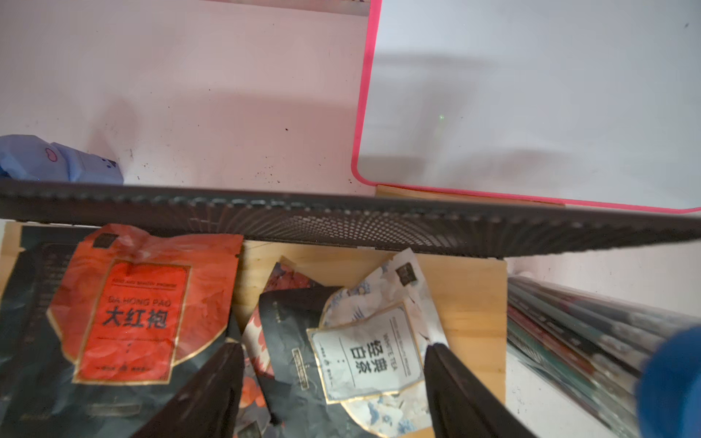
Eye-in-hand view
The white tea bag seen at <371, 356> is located 25 millimetres from the end effector's fingertips.
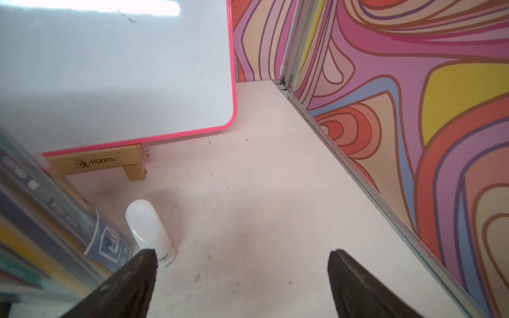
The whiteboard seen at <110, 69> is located 218 millimetres from the end effector's fingertips.
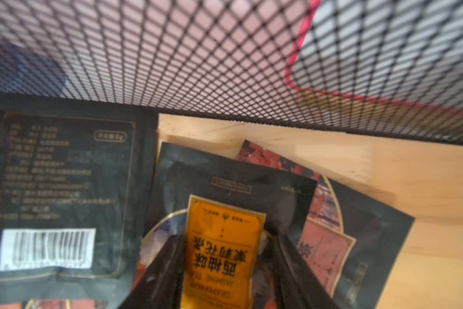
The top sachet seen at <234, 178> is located 31 millimetres from the end effector's fingertips.
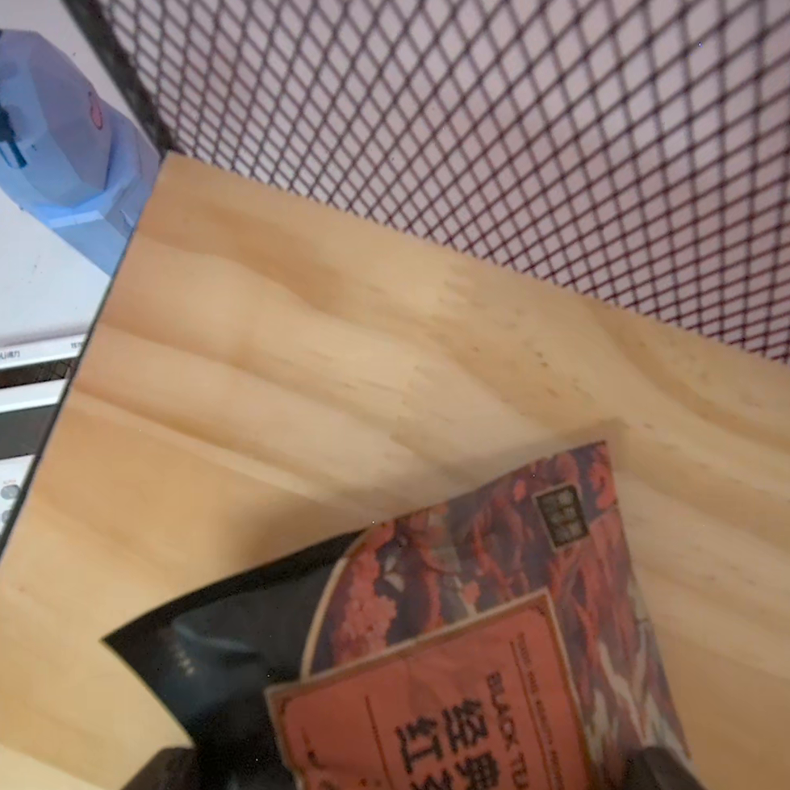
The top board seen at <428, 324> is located 81 millimetres from the end effector's fingertips.
